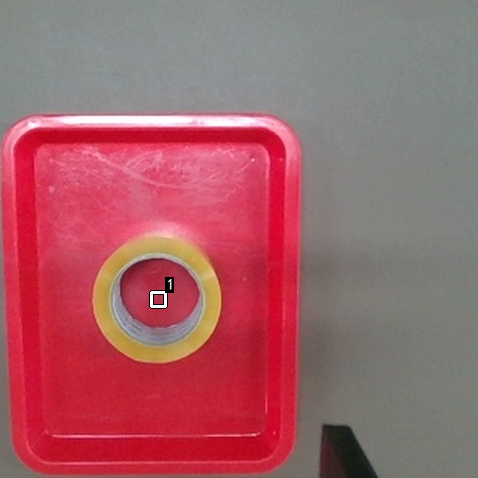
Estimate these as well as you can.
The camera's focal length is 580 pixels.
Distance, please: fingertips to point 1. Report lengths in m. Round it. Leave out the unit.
0.38
